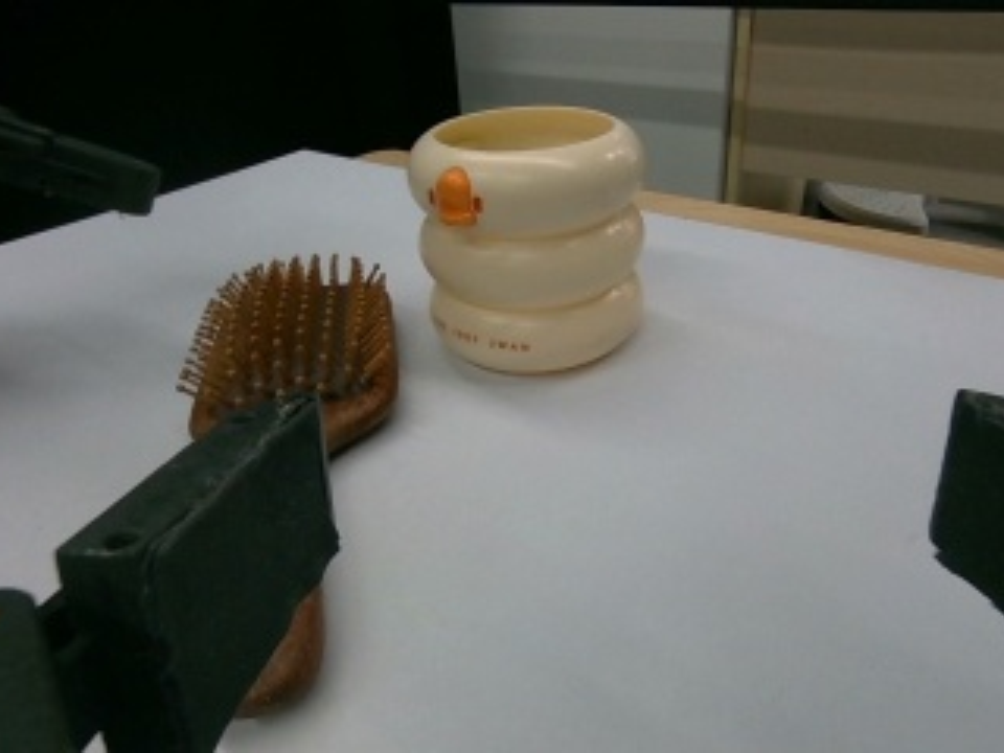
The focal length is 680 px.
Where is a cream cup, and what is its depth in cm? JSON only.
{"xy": [522, 170], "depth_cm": 25.7}
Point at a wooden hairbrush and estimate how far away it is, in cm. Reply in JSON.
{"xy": [293, 334], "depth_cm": 29.6}
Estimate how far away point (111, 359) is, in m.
0.340
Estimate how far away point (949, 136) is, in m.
1.269
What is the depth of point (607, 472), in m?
0.254
